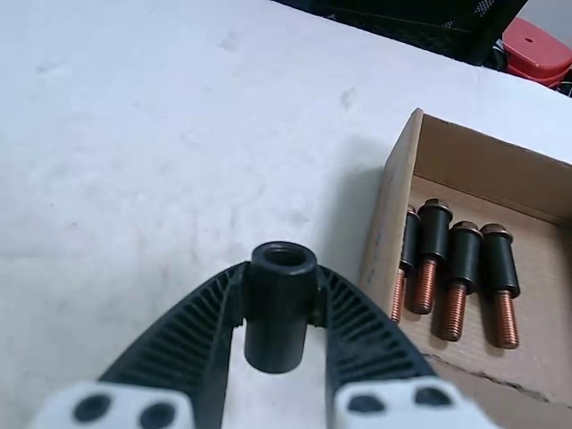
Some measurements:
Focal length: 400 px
Input: To grasp the sleeve @ (x=279, y=308), what opening width is needed?
1. 2.3 centimeters
2. 3.6 centimeters
Output: 1. 2.3 centimeters
Input: The sleeve @ (x=279, y=308) is how far from the camera?
1. 12.3 centimeters
2. 5.6 centimeters
Output: 1. 12.3 centimeters
Input: Sanity check: how long is the sleeve @ (x=279, y=308) really?
1. 8.6 centimeters
2. 17.2 centimeters
3. 2.2 centimeters
4. 4.3 centimeters
Output: 4. 4.3 centimeters
